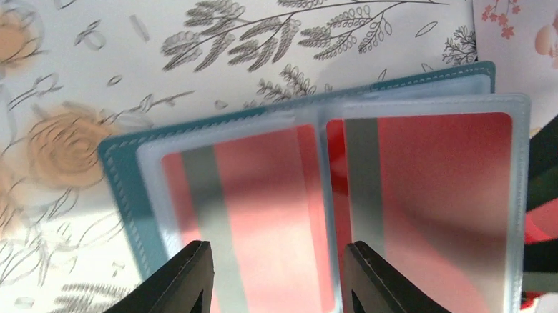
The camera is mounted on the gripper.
If the left half of the photo were blacked out, could you still see the pale VIP card at (524, 8)? -> yes
After a left-right mirror of this image, would the pale VIP card at (524, 8) sit in the left or right half? -> left
